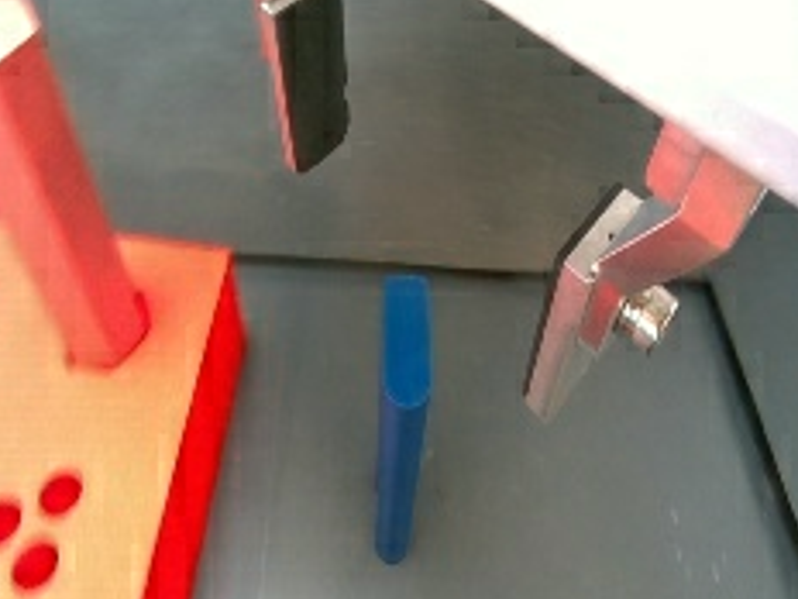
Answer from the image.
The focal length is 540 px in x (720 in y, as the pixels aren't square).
The blue block at (407, 376) is roughly 0.015 m across.
The camera sees the blue block at (407, 376) at a depth of 0.164 m.
